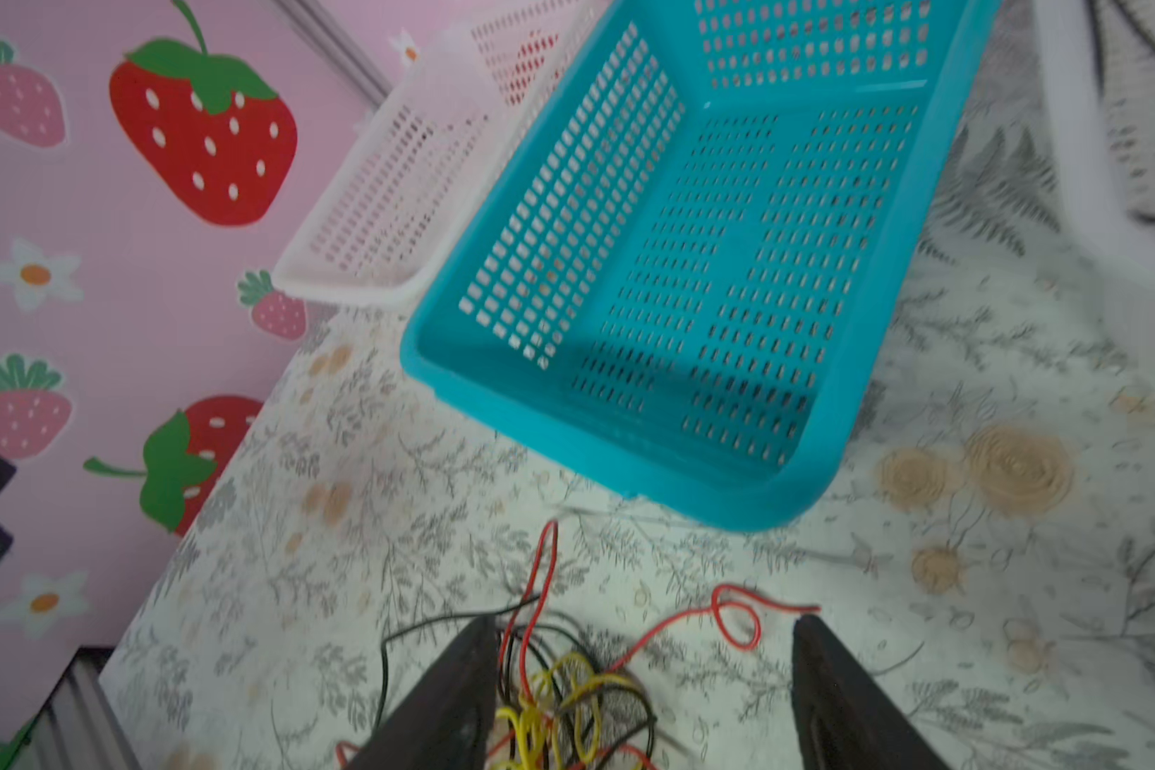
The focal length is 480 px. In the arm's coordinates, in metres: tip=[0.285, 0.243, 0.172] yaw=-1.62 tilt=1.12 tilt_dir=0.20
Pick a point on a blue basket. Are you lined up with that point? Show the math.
Blue basket: pixel (655, 313)
Going straight down, the gripper lands at: (798, 681)
Offset right in the image ≈ -0.061 m
Offset up in the image ≈ 0.216 m
Image right, in the arm's axes = (cos(yaw), sin(yaw)) = (cos(-1.62), sin(-1.62)) = (-0.049, -0.999)
Image up, in the arm's axes = (-sin(yaw), cos(yaw)) = (0.999, -0.049)
Move = offset right × image right + offset up × image up = -0.061 × (-0.049, -0.999) + 0.216 × (0.999, -0.049) = (0.219, 0.050) m
Goal = tip + move = (0.285, 0.243) + (0.219, 0.050) = (0.504, 0.293) m
Distance to move = √(0.219² + 0.050²) = 0.225 m
Lined up (within 0.02 m)? 0.225 ≥ 0.02, so no
